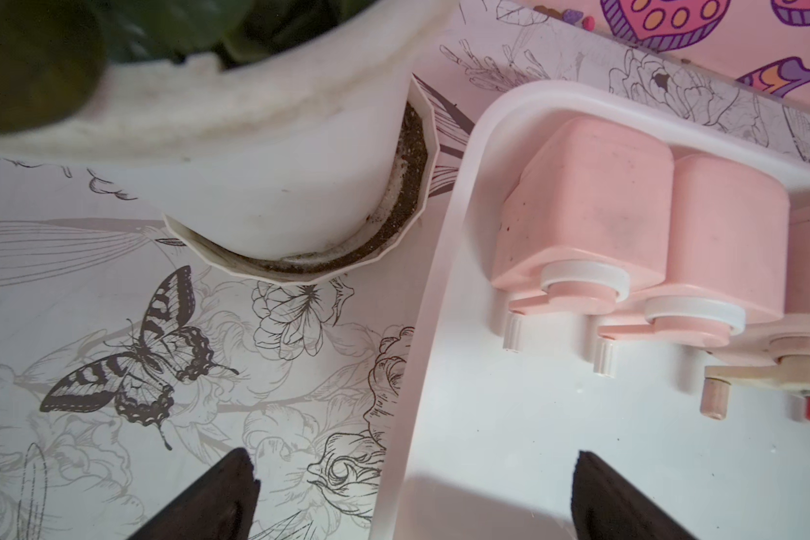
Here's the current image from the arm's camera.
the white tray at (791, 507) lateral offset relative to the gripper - right 22.7 cm
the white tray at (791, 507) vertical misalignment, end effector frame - down 11.3 cm
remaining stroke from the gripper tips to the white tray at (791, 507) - 5.6 cm
